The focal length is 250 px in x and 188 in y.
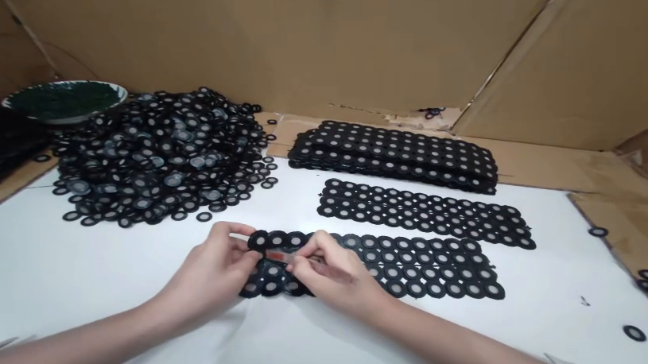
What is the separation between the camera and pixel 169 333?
0.519ft

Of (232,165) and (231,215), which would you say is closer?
(231,215)

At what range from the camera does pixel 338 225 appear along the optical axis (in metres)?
0.32

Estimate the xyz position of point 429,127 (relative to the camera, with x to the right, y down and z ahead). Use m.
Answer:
(0.222, -0.149, 0.567)

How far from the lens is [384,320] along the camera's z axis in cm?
19.3

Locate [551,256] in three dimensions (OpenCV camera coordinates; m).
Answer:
(0.296, 0.129, 0.322)

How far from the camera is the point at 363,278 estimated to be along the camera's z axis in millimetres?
215

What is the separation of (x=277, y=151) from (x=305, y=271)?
29.0 cm

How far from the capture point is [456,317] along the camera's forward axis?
0.24m

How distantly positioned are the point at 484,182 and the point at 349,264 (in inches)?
11.96

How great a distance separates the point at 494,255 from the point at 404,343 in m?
0.20

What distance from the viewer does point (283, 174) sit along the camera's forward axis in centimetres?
40.0

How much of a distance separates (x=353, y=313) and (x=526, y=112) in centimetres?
54.8

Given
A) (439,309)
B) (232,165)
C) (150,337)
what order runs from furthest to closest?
(232,165) → (439,309) → (150,337)

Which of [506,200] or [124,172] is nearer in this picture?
[124,172]

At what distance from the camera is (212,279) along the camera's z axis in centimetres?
18.4

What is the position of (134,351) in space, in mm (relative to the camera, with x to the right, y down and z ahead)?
(-128, 151, 148)

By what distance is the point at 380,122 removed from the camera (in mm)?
541

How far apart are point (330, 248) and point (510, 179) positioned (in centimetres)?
40.6

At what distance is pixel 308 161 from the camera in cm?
40.4

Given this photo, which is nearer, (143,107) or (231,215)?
(231,215)

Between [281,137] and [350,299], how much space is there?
14.87 inches

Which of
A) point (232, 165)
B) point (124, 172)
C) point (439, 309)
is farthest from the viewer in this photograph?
point (232, 165)
